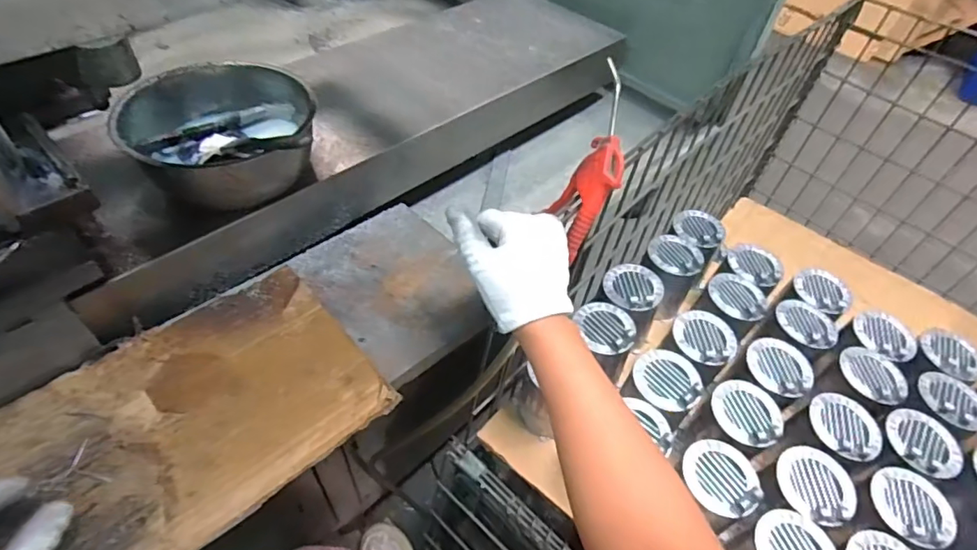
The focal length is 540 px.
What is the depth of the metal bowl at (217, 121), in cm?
56.9
